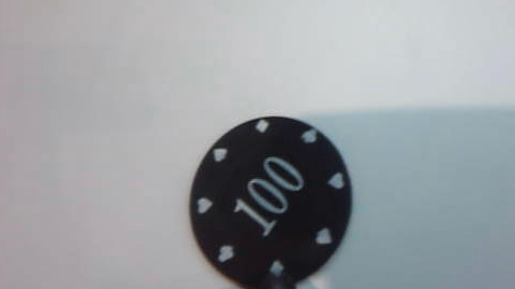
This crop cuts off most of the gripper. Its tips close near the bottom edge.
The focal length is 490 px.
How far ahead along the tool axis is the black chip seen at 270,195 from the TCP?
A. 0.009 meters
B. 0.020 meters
B
